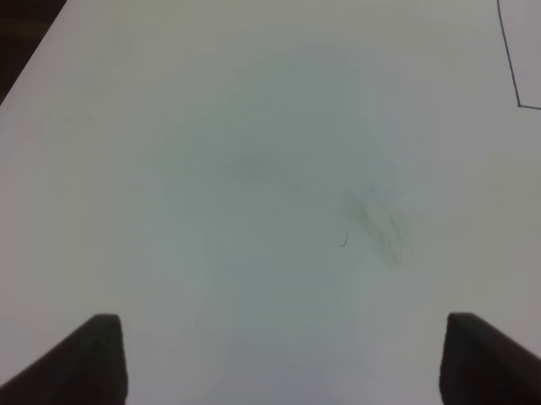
Q1. Tell me which of pixel (90, 66) and pixel (37, 185) is more distant from the lens.
(A) pixel (37, 185)
(B) pixel (90, 66)
A1. (B)

Q2. Tell me which of pixel (357, 16) and pixel (100, 197) is more distant from the lens.
(A) pixel (357, 16)
(B) pixel (100, 197)
A2. (A)

Q3. Tell me which of pixel (233, 160) and pixel (467, 32) is more distant from the lens.
(A) pixel (467, 32)
(B) pixel (233, 160)
A3. (A)

Q4. How far from the camera would you say pixel (498, 78) is?
(A) 20.0 inches
(B) 111.9 inches
(C) 63.1 inches
(D) 35.5 inches
A4. (A)

